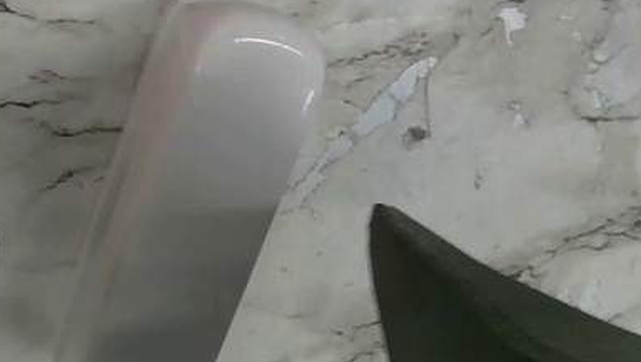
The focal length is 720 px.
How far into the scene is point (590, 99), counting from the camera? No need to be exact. Around 205 mm.
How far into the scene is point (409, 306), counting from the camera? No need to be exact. Around 125 mm.
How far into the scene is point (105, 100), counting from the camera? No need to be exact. Around 161 mm.
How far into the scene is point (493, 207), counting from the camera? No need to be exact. Around 210 mm.
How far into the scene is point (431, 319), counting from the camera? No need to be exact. Around 115 mm.
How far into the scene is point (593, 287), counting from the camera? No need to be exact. Around 235 mm.
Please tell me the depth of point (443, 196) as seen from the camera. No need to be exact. Around 203 mm.
